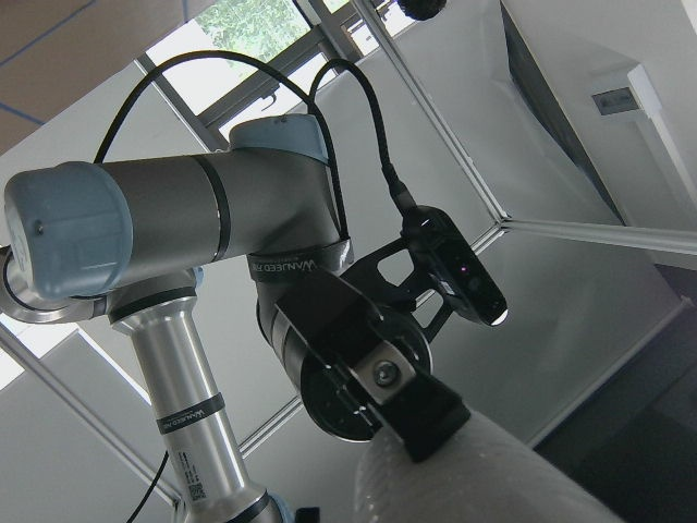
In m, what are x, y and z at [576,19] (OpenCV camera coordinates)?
(1.084, -1.170, 2.406)

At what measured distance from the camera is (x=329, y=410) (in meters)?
0.269

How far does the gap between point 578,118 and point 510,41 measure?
0.579 meters

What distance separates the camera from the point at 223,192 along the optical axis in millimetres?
328

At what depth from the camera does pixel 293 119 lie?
1.176ft

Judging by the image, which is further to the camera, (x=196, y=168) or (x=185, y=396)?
(x=185, y=396)

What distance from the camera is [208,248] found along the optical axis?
13.14 inches

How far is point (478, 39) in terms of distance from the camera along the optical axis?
110.61 inches

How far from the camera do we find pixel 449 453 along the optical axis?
0.406ft

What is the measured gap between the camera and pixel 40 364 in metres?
1.168

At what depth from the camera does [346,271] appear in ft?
1.035

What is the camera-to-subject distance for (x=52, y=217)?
0.264 meters

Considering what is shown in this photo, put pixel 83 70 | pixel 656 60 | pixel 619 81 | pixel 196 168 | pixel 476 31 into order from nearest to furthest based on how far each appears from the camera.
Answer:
pixel 196 168, pixel 83 70, pixel 656 60, pixel 619 81, pixel 476 31

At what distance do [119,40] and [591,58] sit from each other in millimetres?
2311

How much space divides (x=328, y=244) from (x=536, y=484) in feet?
0.897

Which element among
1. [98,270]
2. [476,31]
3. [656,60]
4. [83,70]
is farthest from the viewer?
[476,31]

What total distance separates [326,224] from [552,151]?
119.55 inches

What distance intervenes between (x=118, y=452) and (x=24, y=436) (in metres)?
1.418

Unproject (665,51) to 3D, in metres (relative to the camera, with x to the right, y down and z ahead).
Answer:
(1.348, -0.905, 2.142)

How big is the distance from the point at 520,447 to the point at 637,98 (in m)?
2.696

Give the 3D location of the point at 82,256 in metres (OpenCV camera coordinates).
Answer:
(-0.146, -0.004, 0.276)

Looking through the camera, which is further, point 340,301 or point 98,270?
point 98,270

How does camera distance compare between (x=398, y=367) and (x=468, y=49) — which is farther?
(x=468, y=49)
